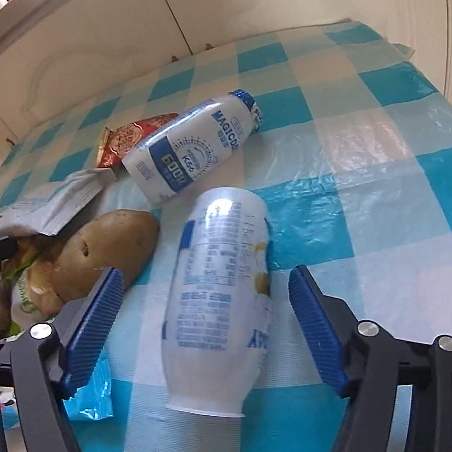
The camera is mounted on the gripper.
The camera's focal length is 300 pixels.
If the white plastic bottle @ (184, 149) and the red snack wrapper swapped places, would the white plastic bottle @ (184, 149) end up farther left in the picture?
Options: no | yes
yes

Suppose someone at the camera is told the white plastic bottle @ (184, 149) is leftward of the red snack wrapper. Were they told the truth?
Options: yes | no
no

